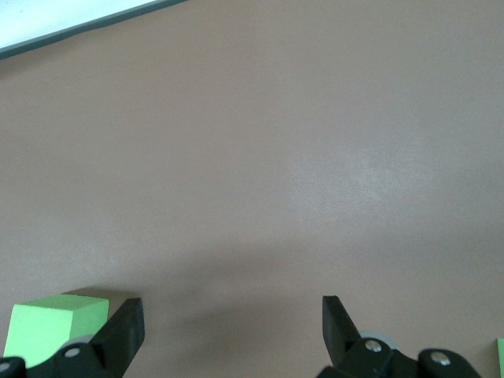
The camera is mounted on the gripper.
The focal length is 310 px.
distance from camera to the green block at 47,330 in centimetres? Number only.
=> 27.5
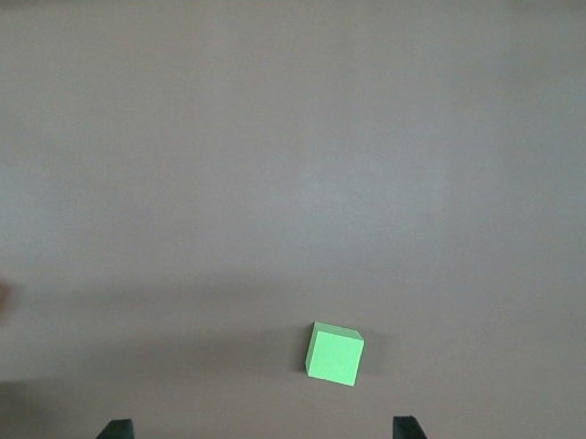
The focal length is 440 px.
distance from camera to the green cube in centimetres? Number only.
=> 54.9
